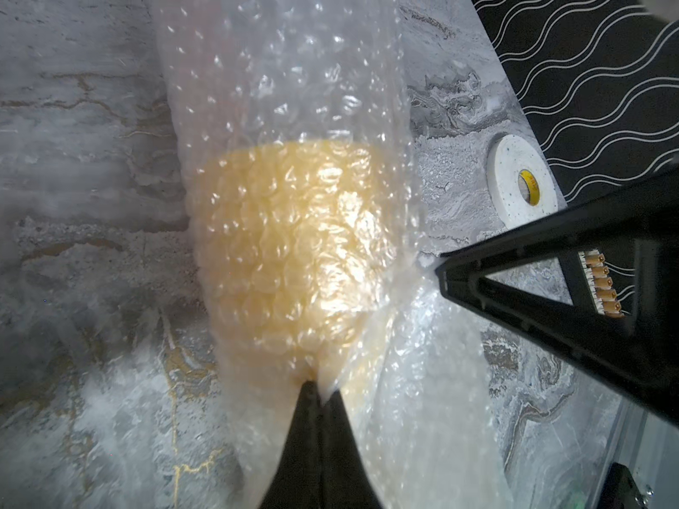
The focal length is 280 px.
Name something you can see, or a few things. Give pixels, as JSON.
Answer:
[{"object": "blurred yellow wine glass", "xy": [293, 246]}]

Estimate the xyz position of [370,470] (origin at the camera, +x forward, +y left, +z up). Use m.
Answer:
(0.180, -0.018, -0.123)

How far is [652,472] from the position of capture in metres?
0.386

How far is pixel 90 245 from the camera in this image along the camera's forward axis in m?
0.137

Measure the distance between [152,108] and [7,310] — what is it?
0.387 feet

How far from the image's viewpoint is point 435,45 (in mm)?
312

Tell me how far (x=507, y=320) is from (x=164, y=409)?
0.556 feet

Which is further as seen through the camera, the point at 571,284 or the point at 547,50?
the point at 547,50

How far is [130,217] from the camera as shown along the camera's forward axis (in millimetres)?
148

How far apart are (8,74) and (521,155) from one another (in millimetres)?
445

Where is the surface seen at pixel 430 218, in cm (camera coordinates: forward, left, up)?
(26.6, -8.3, 3.2)

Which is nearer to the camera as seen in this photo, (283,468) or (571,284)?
(283,468)

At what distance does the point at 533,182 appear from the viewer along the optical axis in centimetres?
35.9

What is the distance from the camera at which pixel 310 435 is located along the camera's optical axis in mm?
72

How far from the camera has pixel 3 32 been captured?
13.0 centimetres

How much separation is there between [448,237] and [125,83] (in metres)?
0.266

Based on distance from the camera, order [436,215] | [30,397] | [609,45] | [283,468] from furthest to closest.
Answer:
[609,45], [436,215], [30,397], [283,468]

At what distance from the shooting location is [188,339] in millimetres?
154
